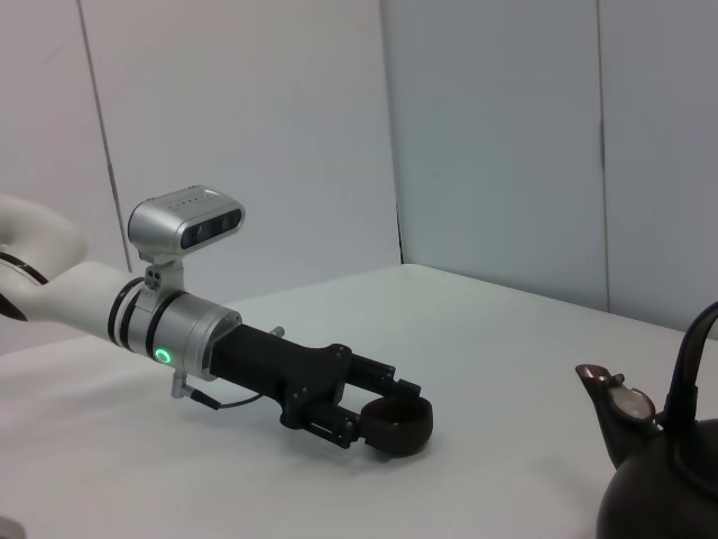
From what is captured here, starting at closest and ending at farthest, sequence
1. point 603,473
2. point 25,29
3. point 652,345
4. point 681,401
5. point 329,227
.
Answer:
point 681,401 < point 603,473 < point 652,345 < point 25,29 < point 329,227

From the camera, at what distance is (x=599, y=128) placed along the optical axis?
0.698m

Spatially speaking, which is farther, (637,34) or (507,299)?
(507,299)

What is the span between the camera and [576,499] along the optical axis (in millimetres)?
407

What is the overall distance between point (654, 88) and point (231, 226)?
407 mm

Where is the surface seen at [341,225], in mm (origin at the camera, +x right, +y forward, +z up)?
(-37, 1001, 68)

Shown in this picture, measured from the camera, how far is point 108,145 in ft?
2.693

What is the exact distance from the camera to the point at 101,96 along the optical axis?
807 millimetres

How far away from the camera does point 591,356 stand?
2.038 ft

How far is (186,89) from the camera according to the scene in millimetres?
855

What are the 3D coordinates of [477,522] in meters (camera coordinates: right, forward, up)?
(0.064, 0.393, -0.144)

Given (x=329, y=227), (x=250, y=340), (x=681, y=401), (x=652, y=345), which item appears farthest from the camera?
(x=329, y=227)

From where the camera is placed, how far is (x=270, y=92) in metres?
0.910

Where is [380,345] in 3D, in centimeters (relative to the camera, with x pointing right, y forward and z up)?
(1.5, 70.4, -7.7)

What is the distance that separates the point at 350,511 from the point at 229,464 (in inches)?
4.50

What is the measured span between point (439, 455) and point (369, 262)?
0.584 m

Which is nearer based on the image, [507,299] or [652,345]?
[652,345]

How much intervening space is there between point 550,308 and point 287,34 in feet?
1.619

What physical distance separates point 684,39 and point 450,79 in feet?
1.096

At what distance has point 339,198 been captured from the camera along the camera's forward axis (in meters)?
0.990

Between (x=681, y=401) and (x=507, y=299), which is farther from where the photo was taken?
(x=507, y=299)

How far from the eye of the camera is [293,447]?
504 millimetres

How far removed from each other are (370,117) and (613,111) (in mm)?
400
